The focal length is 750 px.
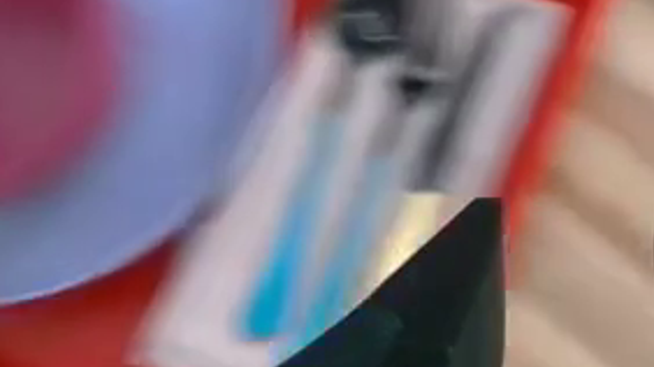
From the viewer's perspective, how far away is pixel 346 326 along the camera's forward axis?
0.071m

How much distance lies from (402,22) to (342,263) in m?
0.123

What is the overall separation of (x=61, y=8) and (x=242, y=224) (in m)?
0.142

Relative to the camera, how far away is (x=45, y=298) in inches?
16.37

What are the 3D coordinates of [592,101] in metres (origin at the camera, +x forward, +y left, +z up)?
(0.363, -0.134, 0.041)

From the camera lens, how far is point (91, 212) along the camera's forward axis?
41.6 cm

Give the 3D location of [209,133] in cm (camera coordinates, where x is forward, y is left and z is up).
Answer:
(40.7, 5.7, 2.6)

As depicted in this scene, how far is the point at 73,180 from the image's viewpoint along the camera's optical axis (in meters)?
0.424

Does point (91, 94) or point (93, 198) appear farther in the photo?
point (93, 198)

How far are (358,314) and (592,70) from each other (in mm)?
329

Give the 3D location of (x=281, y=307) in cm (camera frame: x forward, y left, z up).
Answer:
(37.2, 1.8, -5.7)

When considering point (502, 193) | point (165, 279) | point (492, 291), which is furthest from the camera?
point (165, 279)

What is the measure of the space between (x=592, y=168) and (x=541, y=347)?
89 mm

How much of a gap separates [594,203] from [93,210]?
0.819ft

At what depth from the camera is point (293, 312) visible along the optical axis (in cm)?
37.0

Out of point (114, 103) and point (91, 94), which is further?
point (114, 103)

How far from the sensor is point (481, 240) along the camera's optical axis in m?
0.088

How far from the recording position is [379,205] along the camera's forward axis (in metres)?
0.373

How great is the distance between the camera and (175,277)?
0.396m

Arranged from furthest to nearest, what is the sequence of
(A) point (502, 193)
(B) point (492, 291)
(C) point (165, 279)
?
(C) point (165, 279), (A) point (502, 193), (B) point (492, 291)

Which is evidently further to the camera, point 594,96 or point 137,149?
point 137,149

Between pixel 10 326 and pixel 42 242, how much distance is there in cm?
4.3

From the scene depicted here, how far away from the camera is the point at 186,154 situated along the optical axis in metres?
0.409
